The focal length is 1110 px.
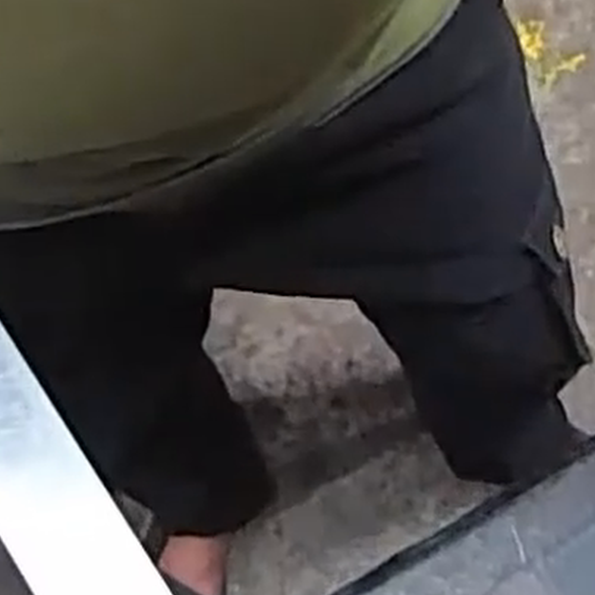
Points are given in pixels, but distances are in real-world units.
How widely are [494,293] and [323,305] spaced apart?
683mm

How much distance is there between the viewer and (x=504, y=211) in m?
0.613

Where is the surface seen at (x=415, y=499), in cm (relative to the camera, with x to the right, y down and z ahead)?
(12.9, 22.0, 119.7)

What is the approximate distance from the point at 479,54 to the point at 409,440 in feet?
2.493

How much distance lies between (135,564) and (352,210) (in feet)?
1.178

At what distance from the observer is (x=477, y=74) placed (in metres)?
0.526

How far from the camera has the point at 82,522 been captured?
30.4 cm

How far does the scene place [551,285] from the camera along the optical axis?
662 mm

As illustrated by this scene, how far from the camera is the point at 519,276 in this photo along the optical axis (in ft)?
2.097

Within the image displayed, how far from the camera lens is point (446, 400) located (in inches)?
36.74

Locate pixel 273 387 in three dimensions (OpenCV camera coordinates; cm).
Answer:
(-2.8, 10.5, 128.4)

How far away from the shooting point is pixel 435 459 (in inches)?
48.15

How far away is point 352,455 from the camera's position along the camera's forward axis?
1227 millimetres

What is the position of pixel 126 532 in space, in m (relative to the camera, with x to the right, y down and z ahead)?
(-0.047, 0.064, 0.302)

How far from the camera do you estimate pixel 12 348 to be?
32.4 centimetres
